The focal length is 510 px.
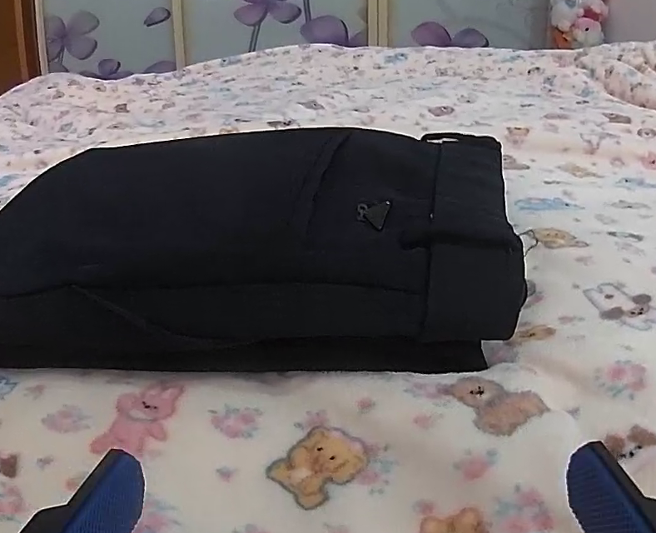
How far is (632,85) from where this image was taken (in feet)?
2.69

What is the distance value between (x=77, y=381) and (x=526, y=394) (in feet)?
0.67

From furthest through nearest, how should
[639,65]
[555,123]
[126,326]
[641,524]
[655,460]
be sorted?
[639,65] → [555,123] → [126,326] → [655,460] → [641,524]

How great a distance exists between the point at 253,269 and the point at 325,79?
0.86 m

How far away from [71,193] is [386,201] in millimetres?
225

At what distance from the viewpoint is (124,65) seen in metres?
2.16

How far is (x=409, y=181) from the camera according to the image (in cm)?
30.7

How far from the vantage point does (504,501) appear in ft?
0.48

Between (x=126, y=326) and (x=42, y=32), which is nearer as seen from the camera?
(x=126, y=326)

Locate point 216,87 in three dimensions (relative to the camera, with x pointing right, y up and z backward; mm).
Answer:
(-232, 374, -1006)

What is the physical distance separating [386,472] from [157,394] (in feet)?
0.35

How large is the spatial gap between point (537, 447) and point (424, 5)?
224.6 centimetres

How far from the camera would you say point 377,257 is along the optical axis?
0.23 meters

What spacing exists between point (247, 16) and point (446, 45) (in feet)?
2.90

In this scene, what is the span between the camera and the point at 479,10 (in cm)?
201.7

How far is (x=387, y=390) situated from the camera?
20.5cm

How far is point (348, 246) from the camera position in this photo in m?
0.24

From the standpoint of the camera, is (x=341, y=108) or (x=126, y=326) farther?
(x=341, y=108)

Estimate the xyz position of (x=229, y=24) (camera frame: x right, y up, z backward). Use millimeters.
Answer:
(-446, 1079, -2081)

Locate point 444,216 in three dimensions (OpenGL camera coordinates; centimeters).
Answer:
(6.1, 2.7, -26.2)

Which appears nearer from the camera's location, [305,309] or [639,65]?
[305,309]

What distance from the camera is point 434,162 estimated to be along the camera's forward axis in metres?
0.33

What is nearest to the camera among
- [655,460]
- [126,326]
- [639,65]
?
[655,460]
